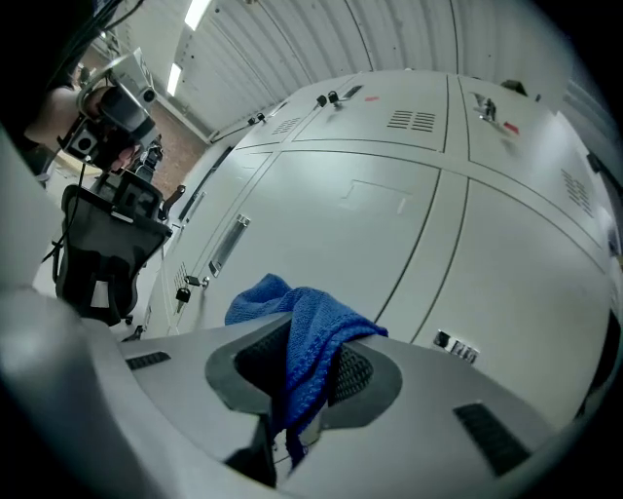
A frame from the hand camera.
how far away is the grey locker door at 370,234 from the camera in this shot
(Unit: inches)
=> Around 5 in
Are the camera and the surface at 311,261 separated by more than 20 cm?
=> No
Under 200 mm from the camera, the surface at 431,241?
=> Yes
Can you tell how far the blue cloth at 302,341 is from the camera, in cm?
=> Around 8 cm
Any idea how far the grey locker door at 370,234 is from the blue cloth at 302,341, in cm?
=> Around 10 cm
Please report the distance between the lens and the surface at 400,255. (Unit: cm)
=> Around 11 cm
